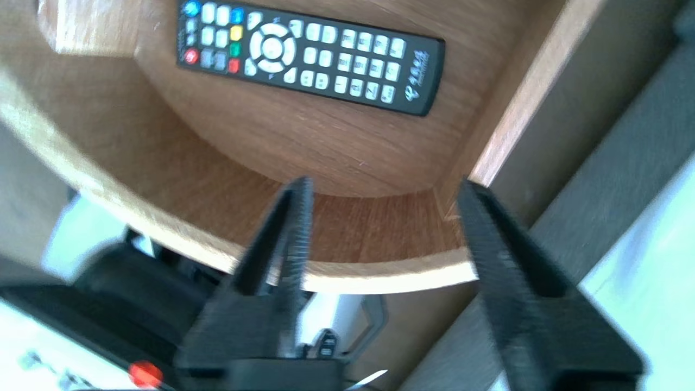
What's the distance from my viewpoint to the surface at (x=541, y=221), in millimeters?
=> Roughly 647 mm.
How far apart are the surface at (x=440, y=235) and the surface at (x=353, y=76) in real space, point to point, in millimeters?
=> ~117 mm
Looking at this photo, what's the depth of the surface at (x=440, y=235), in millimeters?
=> About 194 mm from the camera.
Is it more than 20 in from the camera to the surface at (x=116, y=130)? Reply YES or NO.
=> NO
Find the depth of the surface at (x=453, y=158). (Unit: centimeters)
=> I'd say 25.1 cm.
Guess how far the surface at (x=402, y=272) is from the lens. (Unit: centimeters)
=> Its depth is about 17.8 cm.
